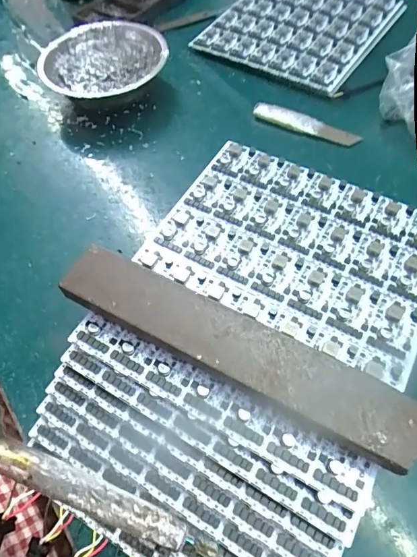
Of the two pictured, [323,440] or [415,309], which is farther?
[415,309]

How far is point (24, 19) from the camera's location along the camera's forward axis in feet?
1.635

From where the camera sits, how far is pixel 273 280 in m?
0.248

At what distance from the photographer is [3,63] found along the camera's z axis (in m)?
0.466

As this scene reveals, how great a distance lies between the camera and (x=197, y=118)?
1.328 feet

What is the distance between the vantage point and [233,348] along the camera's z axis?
20.5 centimetres

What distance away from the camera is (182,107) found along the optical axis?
0.409 meters

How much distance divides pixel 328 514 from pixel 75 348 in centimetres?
15.8

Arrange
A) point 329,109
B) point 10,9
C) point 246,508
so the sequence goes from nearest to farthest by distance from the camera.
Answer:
point 246,508, point 329,109, point 10,9

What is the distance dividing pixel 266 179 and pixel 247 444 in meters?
0.186

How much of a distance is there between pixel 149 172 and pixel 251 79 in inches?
6.34

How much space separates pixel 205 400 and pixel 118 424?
0.175ft

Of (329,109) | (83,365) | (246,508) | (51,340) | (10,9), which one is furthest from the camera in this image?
(10,9)

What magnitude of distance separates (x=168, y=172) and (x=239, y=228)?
0.136 m

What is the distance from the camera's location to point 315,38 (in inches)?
17.21

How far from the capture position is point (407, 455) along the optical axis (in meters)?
0.178

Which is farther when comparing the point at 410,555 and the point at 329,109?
the point at 329,109

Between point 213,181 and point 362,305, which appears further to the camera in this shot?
point 213,181

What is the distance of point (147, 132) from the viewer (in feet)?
1.284

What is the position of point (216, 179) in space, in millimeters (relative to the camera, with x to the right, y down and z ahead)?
(6, -74, 294)

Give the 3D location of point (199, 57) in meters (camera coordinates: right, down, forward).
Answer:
(-0.010, -0.245, 0.442)

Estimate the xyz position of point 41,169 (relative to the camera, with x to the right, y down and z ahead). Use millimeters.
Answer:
(-162, -105, 378)

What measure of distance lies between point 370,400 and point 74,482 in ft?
0.447
